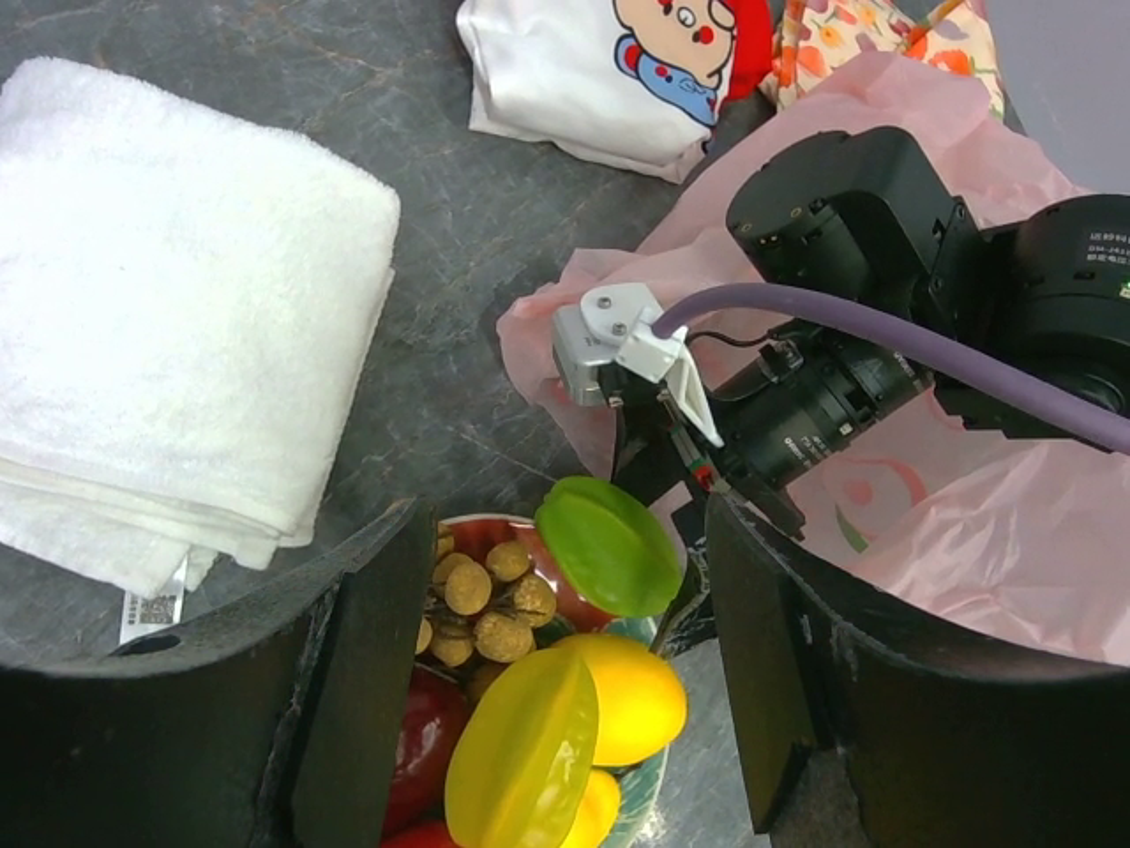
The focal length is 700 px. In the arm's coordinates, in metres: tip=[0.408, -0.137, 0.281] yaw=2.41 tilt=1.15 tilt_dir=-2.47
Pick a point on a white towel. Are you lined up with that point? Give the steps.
White towel: at (159, 301)
Where the gripper would land if lowered vertically: (424, 561)
Error right in the picture ~ -0.132 m
Error up in the picture ~ 0.120 m
Picture right, in the arm's axes = (cos(yaw), sin(yaw)) = (cos(2.41), sin(2.41)) = (-0.744, 0.668)
Picture up, in the arm's axes = (-sin(yaw), cos(yaw)) = (-0.668, -0.744)
Move = error right * picture right + error up * picture up = -0.132 * (-0.744, 0.668) + 0.120 * (-0.668, -0.744) = (0.018, -0.177) m
Goal = tip + move = (0.408, -0.137) + (0.018, -0.177) = (0.426, -0.314) m
Distance to move = sqrt(0.018**2 + (-0.177)**2) = 0.178 m
Lined up (within 0.02 m)? 0.178 >= 0.02, so no
